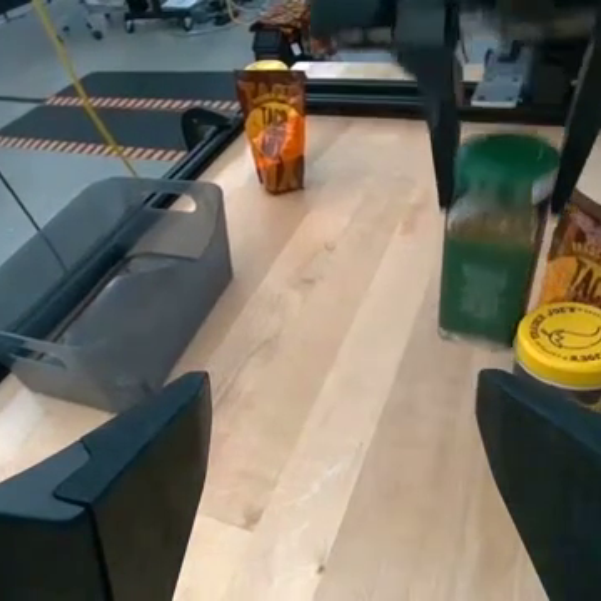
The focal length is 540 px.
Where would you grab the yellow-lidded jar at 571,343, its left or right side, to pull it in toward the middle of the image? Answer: left
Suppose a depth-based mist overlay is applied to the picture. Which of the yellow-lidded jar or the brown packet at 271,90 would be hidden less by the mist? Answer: the yellow-lidded jar
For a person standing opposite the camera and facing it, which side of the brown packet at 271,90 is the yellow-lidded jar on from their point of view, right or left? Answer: left
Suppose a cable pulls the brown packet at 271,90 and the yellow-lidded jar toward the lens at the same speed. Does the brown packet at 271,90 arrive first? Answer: no
